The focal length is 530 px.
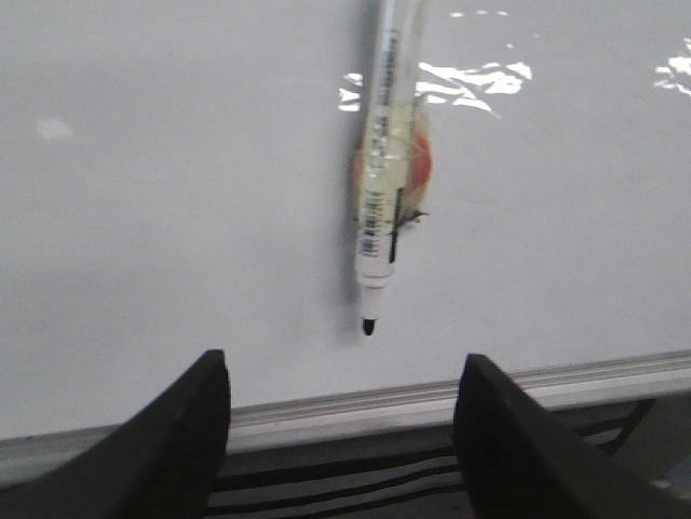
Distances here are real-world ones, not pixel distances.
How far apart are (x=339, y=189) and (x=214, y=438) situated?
125mm

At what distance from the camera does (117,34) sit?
188 millimetres

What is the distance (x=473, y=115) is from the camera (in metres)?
0.205

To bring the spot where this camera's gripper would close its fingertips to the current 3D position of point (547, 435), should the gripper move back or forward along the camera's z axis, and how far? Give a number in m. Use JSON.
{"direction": "back", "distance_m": 0.034}

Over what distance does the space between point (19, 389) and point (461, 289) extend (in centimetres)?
18.3

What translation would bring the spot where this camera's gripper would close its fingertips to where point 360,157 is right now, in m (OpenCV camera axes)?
(0.005, -0.062, 0.076)

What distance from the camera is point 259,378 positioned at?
0.225m

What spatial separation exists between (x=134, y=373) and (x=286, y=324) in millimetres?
64

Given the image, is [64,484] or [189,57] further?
[189,57]

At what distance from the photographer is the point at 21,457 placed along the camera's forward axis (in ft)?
0.721

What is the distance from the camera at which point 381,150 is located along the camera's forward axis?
182mm

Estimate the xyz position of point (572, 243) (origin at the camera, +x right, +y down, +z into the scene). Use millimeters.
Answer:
(94, 2, 222)

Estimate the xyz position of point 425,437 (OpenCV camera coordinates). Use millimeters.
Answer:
(50, 124, 333)

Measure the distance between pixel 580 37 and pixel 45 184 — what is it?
0.675ft

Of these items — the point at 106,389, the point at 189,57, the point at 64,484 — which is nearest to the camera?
the point at 64,484

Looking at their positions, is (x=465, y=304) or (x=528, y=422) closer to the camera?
(x=528, y=422)

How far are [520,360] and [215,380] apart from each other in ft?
0.564

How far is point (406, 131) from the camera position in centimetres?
18.2

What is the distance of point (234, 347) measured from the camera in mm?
220

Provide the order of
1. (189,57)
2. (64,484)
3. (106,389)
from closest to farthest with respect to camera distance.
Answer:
(64,484) → (189,57) → (106,389)

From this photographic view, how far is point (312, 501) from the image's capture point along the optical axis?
383 millimetres

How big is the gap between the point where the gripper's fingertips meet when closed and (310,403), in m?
0.122

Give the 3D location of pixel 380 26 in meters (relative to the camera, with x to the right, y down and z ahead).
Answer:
(0.011, -0.070, 0.178)

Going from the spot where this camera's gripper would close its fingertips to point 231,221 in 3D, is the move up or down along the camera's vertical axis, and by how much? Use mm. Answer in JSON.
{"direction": "up", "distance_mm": 40}

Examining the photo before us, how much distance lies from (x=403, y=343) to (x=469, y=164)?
0.260ft

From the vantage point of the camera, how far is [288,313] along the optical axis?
21.8 cm

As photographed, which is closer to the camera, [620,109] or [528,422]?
[528,422]
